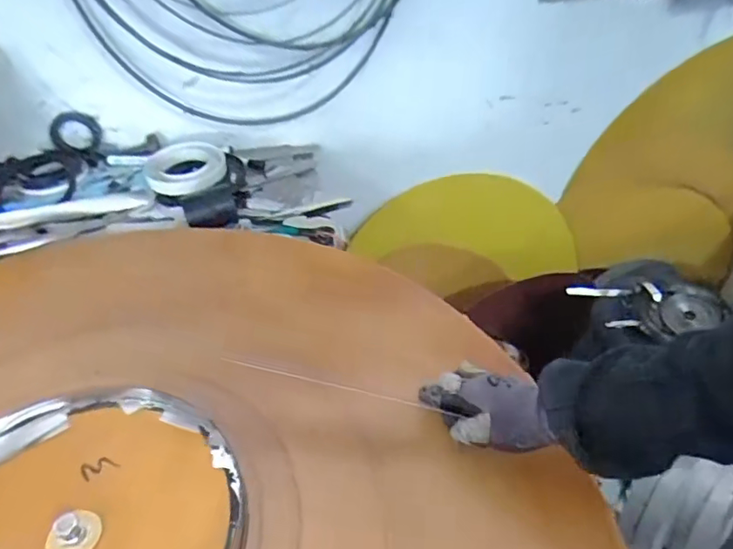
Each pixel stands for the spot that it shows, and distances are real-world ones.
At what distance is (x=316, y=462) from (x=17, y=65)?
33.63 inches

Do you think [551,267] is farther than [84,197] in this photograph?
Yes

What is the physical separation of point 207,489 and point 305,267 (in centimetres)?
29.8

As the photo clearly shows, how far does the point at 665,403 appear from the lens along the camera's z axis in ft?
1.43

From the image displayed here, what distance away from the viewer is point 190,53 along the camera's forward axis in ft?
3.13

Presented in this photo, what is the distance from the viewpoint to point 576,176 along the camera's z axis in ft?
4.61

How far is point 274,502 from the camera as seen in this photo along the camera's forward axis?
47.6 centimetres

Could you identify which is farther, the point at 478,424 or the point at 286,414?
the point at 286,414

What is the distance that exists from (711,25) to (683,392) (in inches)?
48.06

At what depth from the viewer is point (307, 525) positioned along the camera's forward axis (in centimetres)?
46.1

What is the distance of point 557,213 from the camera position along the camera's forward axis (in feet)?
4.79

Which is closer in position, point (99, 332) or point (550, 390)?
point (550, 390)

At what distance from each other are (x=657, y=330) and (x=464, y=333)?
0.48 meters

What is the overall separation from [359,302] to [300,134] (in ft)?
1.84

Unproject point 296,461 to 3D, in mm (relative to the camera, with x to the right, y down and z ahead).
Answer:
(-67, 179, 516)

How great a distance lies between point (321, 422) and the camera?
565mm

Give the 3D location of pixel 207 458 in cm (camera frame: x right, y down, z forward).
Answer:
(-15.1, 17.5, 51.2)

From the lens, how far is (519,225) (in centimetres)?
144.9

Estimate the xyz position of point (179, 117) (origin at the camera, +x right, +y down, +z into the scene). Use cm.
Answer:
(-34.3, -28.8, 99.5)

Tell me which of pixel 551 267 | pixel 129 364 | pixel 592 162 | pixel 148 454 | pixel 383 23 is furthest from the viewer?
pixel 551 267

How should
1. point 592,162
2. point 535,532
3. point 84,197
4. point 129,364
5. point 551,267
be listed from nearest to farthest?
point 535,532 < point 129,364 < point 84,197 < point 592,162 < point 551,267

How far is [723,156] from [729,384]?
4.014 feet

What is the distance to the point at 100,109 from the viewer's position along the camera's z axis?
981mm
